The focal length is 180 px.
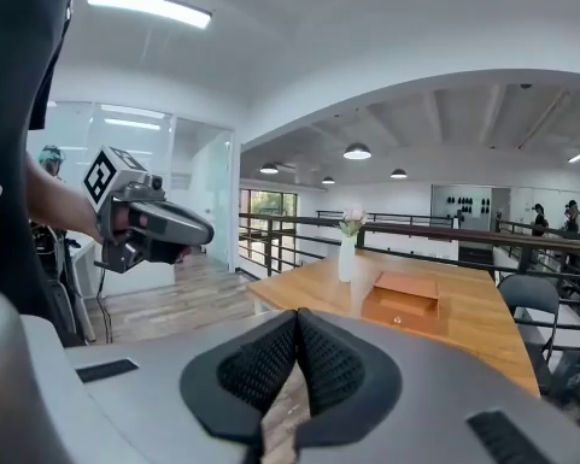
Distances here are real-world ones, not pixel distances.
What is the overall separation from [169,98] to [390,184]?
6593mm

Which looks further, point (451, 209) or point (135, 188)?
point (451, 209)

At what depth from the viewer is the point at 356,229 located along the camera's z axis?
2.709 ft

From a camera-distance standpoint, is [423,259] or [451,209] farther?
[451,209]

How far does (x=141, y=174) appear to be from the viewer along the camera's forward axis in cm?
20.9

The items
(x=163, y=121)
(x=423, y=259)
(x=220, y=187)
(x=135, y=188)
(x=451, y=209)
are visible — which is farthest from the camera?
(x=451, y=209)

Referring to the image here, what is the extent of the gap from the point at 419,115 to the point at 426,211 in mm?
3138

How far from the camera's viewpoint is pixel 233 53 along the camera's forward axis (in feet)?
6.677

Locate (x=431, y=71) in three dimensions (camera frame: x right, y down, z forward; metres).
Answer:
(1.168, -1.315, 0.946)

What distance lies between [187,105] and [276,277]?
3005 mm

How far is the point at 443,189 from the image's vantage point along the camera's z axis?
204.83 inches

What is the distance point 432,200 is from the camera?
5.275 meters

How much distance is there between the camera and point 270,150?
598.0cm

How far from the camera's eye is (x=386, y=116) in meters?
3.962

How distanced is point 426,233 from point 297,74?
98.52 inches

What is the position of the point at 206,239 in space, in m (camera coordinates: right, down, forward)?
(-0.102, 0.010, 0.214)

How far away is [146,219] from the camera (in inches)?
7.26

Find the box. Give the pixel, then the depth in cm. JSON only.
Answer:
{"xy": [408, 301], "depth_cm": 59.7}
